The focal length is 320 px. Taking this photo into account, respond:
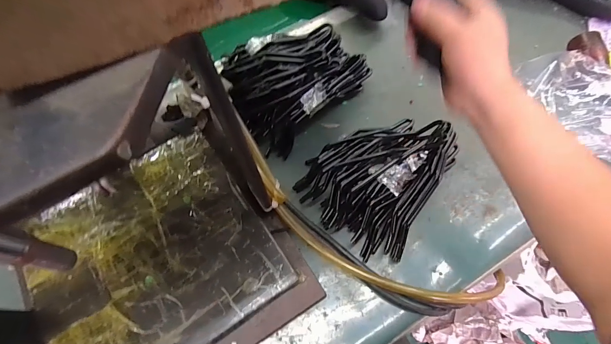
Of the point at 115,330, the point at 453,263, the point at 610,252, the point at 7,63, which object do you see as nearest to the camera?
the point at 7,63

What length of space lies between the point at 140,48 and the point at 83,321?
426 mm

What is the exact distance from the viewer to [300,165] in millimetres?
514

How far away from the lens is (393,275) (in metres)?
0.430

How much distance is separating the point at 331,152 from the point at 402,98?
0.596 feet

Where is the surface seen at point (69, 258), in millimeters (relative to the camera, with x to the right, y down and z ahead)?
(-186, 69, 254)

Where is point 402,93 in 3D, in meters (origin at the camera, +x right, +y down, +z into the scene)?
(0.169, -0.134, 0.559)

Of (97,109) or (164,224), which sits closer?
(97,109)

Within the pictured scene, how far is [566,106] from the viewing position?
1.435 ft

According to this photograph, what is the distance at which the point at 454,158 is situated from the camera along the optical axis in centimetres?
48.5

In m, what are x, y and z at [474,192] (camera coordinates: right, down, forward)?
(0.251, 0.031, 0.467)

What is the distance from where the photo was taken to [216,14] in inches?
4.61

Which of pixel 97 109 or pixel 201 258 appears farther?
pixel 201 258

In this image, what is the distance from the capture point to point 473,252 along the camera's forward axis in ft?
1.433

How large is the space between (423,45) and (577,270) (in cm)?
27.7

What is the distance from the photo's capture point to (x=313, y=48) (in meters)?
0.483

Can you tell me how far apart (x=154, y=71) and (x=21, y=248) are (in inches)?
7.35

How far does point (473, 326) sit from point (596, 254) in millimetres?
838

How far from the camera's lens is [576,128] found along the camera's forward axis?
16.65 inches

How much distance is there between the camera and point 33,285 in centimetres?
41.7

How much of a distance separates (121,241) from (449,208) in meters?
0.464

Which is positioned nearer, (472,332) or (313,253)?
(313,253)

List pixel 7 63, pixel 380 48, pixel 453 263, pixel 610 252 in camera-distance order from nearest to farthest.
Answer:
pixel 7 63 < pixel 610 252 < pixel 453 263 < pixel 380 48
